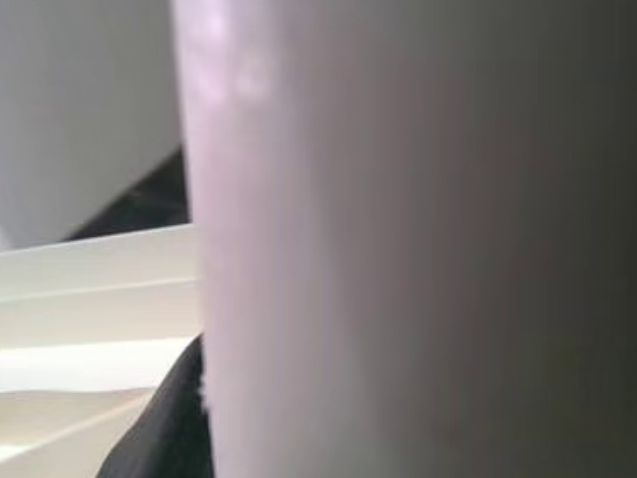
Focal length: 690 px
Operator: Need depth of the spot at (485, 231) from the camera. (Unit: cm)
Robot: Roughly 8.1 cm
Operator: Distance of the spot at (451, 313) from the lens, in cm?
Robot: Roughly 7.6 cm
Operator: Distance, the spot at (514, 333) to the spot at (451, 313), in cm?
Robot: Roughly 0.7 cm
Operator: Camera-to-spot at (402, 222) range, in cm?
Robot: Roughly 6.2 cm
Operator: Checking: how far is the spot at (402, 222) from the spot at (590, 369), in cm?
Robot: Roughly 2.9 cm
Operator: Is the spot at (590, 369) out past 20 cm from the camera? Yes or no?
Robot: No
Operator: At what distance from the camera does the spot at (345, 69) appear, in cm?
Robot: Roughly 6.5 cm
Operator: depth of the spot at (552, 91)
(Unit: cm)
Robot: Roughly 8.3 cm
